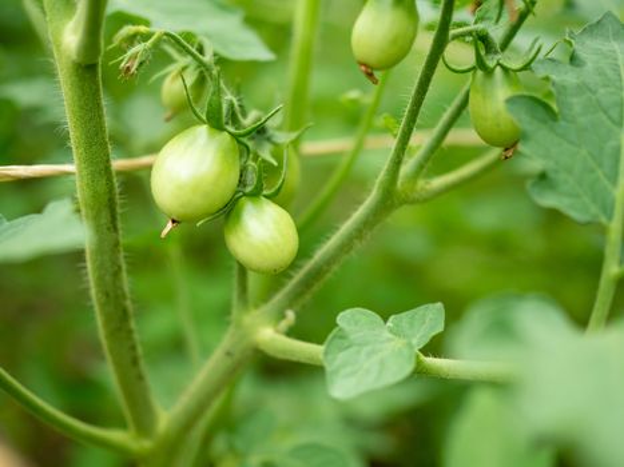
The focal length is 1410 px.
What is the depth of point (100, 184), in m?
0.415
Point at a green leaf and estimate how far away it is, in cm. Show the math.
Position in the image: (376, 348)
Opposite edges: (328, 375), (442, 311)
Size in pixels = √((442 − 328)² + (375 − 311)²) = 131 px
Physical size ≈ 3.4 cm
Depth = focal length × physical size ÷ size in pixels = 1410 × 3.4 ÷ 131 = 36.6 cm
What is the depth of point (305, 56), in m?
0.524
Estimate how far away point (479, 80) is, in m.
0.394
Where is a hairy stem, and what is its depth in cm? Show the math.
Position in the image: (422, 363)
Opposite edges: (257, 342), (511, 376)
Size in pixels = √((511 − 257)² + (376 − 342)²) = 256 px
Physical size ≈ 7.0 cm
Depth = focal length × physical size ÷ size in pixels = 1410 × 7.0 ÷ 256 = 38.6 cm
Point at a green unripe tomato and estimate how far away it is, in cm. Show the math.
Position in the image: (195, 174)
Opposite edges: (167, 215), (225, 132)
Size in pixels = √((225 − 167)² + (215 − 132)²) = 101 px
Physical size ≈ 2.8 cm
Depth = focal length × physical size ÷ size in pixels = 1410 × 2.8 ÷ 101 = 39.1 cm
